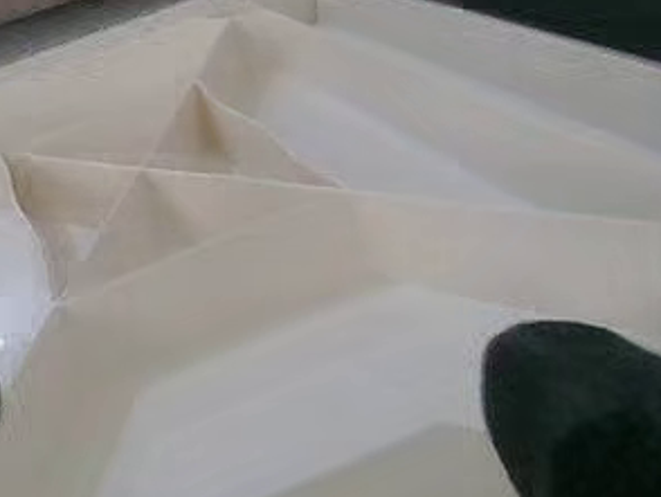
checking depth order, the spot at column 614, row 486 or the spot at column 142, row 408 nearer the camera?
spot at column 614, row 486
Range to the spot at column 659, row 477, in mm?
76
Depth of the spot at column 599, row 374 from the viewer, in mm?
87
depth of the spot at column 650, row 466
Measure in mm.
77
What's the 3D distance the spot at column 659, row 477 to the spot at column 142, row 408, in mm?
164
